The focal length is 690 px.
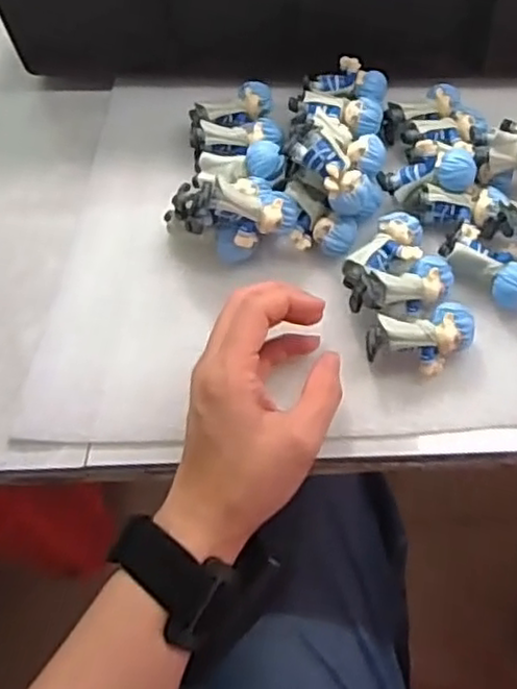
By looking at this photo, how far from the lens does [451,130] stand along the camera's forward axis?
442 mm

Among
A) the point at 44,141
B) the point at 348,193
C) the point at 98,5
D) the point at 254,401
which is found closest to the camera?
the point at 254,401

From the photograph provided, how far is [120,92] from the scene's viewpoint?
52.8 cm

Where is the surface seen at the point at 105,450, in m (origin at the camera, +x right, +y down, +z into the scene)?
(-0.078, 0.050, 0.419)

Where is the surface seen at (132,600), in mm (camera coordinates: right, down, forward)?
(-51, 104, 359)

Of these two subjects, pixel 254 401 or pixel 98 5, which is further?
pixel 98 5

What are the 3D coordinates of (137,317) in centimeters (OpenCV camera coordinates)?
(-7.0, -2.1, 43.9)

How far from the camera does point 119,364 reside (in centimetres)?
43.1

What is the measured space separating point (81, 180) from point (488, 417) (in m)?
0.313

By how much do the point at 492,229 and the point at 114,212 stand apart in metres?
0.251

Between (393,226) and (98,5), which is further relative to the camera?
(98,5)

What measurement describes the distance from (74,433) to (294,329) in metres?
0.129

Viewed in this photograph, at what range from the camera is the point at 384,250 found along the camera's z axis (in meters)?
0.409

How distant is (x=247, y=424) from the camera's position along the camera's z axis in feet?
1.149

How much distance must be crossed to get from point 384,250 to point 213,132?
0.148m

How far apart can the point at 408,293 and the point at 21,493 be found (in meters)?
0.716

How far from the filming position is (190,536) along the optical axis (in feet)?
1.176

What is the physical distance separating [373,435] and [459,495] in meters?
0.750

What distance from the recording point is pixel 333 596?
0.554m

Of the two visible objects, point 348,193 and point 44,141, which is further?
point 44,141

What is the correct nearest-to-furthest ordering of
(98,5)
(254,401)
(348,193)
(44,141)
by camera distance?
(254,401) → (348,193) → (98,5) → (44,141)

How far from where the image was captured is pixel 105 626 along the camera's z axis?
36.0cm

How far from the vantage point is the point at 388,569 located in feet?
1.960
